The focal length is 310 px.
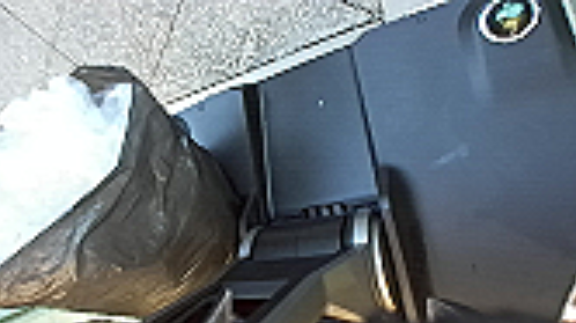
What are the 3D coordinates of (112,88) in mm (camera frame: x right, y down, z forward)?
(-195, -81, 349)

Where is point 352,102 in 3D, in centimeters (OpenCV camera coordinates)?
(9.2, -8.5, 45.0)

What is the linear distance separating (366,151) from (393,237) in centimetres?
12.9

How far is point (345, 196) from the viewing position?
45.0 cm

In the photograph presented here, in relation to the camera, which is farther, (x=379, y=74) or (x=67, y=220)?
(x=379, y=74)

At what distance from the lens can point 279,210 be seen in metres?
0.503

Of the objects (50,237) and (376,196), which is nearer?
(50,237)

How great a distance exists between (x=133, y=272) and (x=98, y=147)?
135mm

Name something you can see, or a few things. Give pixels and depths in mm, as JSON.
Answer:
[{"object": "bulky white filling", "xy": [57, 151], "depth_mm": 317}]

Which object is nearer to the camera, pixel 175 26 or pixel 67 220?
pixel 67 220

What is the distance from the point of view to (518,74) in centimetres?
34.9

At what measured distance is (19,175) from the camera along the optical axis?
317 mm

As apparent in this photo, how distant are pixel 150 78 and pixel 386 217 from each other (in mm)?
923

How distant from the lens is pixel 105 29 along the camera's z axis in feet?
3.613

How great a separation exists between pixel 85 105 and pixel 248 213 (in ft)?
0.813

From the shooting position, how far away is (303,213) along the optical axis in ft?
1.597

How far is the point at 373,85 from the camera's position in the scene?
1.387 ft

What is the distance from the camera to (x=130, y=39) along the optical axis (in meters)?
1.037
